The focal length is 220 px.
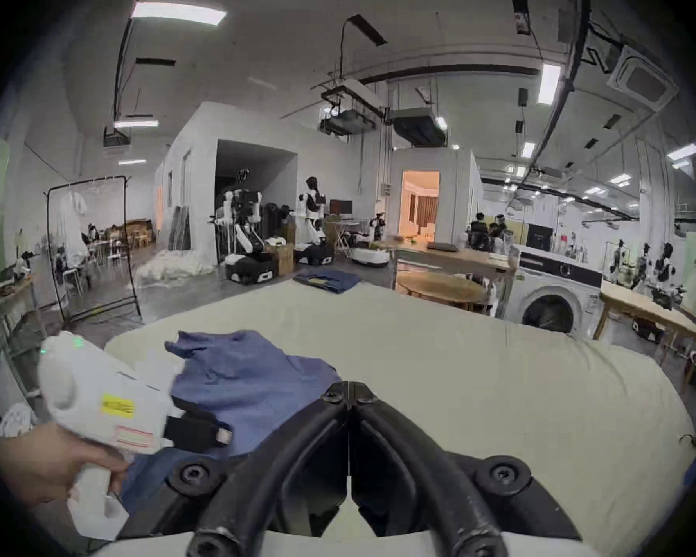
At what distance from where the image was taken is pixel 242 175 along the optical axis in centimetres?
257.2

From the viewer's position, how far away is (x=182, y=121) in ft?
8.821

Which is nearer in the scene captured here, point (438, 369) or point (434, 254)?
point (438, 369)

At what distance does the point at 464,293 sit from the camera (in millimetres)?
1531

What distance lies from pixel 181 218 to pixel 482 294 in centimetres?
451.2

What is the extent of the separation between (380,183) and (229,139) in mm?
4013

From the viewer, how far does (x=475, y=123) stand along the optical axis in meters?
5.440

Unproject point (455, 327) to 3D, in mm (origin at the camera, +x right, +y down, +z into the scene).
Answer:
(378, 169, 710)

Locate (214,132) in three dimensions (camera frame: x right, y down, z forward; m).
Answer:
(-2.383, -2.640, 2.972)

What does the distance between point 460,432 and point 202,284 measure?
10.547 feet

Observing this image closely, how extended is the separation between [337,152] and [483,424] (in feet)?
20.527

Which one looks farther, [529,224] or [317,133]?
[529,224]

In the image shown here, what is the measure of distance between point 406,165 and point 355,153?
150.6 centimetres

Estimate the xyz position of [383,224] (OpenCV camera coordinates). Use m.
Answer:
(0.637, -0.973, 3.884)

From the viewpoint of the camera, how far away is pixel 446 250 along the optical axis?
143.6 cm

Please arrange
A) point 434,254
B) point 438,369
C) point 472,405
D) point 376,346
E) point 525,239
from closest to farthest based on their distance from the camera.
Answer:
point 472,405, point 438,369, point 376,346, point 434,254, point 525,239

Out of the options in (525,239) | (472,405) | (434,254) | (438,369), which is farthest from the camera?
(525,239)

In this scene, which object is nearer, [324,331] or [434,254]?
[324,331]

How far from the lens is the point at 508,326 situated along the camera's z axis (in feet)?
2.363

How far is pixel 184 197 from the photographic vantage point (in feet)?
10.216

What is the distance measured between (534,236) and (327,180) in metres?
6.678

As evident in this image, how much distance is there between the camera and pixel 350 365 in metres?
0.497

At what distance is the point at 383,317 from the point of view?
76.0cm
